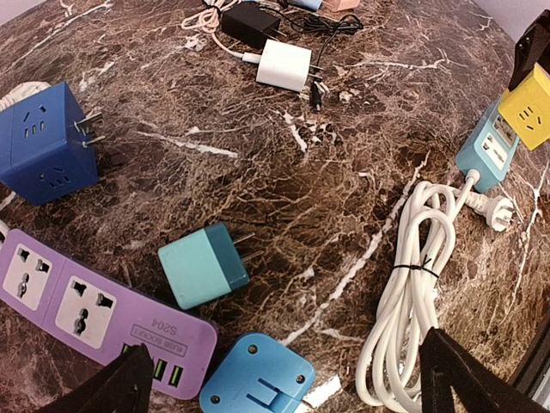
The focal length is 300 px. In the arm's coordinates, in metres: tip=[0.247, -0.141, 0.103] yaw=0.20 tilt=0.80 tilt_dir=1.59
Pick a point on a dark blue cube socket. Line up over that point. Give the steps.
Dark blue cube socket: pixel (39, 141)
Going straight down, the gripper lands at: (250, 344)
Offset right in the image ≈ -0.138 m
Offset up in the image ≈ 0.108 m
Image right, in the arm's axes = (cos(yaw), sin(yaw)) = (cos(0.20), sin(0.20)) = (0.980, 0.199)
Image up, in the arm's axes = (-sin(yaw), cos(yaw)) = (-0.199, 0.980)
Move = offset right · image right + offset up · image up = -0.138 · (0.980, 0.199) + 0.108 · (-0.199, 0.980) = (-0.157, 0.078) m
Goal = tip + move = (0.247, -0.141) + (-0.157, 0.078) = (0.090, -0.063) m
Distance to move = √((-0.157)² + 0.078²) = 0.175 m
Lined up already (within 0.02 m)? 0.175 ≥ 0.02, so no
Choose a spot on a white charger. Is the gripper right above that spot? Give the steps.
White charger: pixel (283, 64)
Going straight down, the gripper lands at: (250, 344)
Offset right in the image ≈ 0.023 m
Offset up in the image ≈ 0.212 m
Image right, in the arm's axes = (cos(yaw), sin(yaw)) = (cos(0.20), sin(0.20)) = (0.980, 0.199)
Image up, in the arm's axes = (-sin(yaw), cos(yaw)) = (-0.199, 0.980)
Move = offset right · image right + offset up · image up = 0.023 · (0.980, 0.199) + 0.212 · (-0.199, 0.980) = (-0.020, 0.212) m
Goal = tip + move = (0.247, -0.141) + (-0.020, 0.212) = (0.227, 0.071) m
Distance to move = √((-0.020)² + 0.212²) = 0.213 m
Lined up (within 0.02 m)? 0.213 ≥ 0.02, so no
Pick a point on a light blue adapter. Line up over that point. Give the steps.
Light blue adapter: pixel (259, 378)
Going straight down, the gripper lands at: (250, 344)
Offset right in the image ≈ 0.005 m
Offset up in the image ≈ -0.021 m
Image right, in the arm's axes = (cos(yaw), sin(yaw)) = (cos(0.20), sin(0.20)) = (0.980, 0.199)
Image up, in the arm's axes = (-sin(yaw), cos(yaw)) = (-0.199, 0.980)
Move = offset right · image right + offset up · image up = 0.005 · (0.980, 0.199) + (-0.021) · (-0.199, 0.980) = (0.009, -0.020) m
Goal = tip + move = (0.247, -0.141) + (0.009, -0.020) = (0.256, -0.161) m
Distance to move = √(0.009² + (-0.020)²) = 0.022 m
Lined up already (within 0.02 m)? 0.022 ≥ 0.02, so no
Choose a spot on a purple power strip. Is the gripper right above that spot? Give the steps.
Purple power strip: pixel (77, 301)
Going straight down, the gripper lands at: (250, 344)
Offset right in the image ≈ -0.103 m
Offset up in the image ≈ 0.019 m
Image right, in the arm's axes = (cos(yaw), sin(yaw)) = (cos(0.20), sin(0.20)) = (0.980, 0.199)
Image up, in the arm's axes = (-sin(yaw), cos(yaw)) = (-0.199, 0.980)
Move = offset right · image right + offset up · image up = -0.103 · (0.980, 0.199) + 0.019 · (-0.199, 0.980) = (-0.105, -0.002) m
Goal = tip + move = (0.247, -0.141) + (-0.105, -0.002) = (0.142, -0.143) m
Distance to move = √((-0.105)² + (-0.002)²) = 0.105 m
Lined up (within 0.02 m)? 0.105 ≥ 0.02, so no
